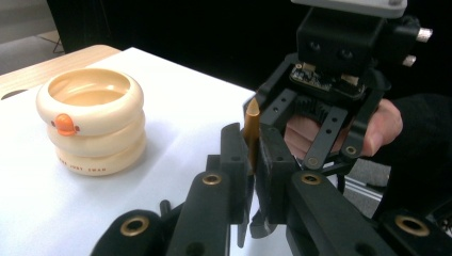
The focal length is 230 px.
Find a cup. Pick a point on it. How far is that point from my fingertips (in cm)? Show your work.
Where the fingertips would meet: pixel (245, 143), depth ~ 11.4 cm
Cup: pixel (79, 123), depth ~ 21.6 cm
Ahead = object depth - fingertip depth = 21.6 - 11.4 = 10.2 cm
Right of the fingertips ~ -14.7 cm
Down from the fingertips ~ -1.2 cm
Distance = sqrt(ahead**2 + right**2 + down**2) = sqrt(10.2**2 + (-14.7)**2 + (-1.2)**2) = 17.9 cm
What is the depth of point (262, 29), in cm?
90.7
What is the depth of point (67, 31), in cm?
122.1
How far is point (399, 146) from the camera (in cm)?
25.8
